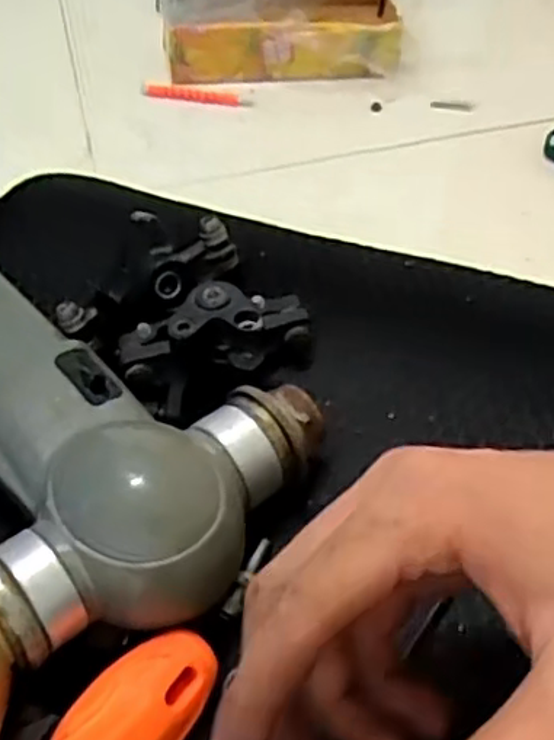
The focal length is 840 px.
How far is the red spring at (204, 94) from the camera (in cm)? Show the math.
Edge pixels: (142, 90), (251, 100)
Physical size ≈ 16.0 cm
Apparent size = √((251 - 142)² + (100 - 90)²) = 109 px
Depth = focal length · physical size / apparent size = 840 · 16.0 / 109 = 123.3 cm
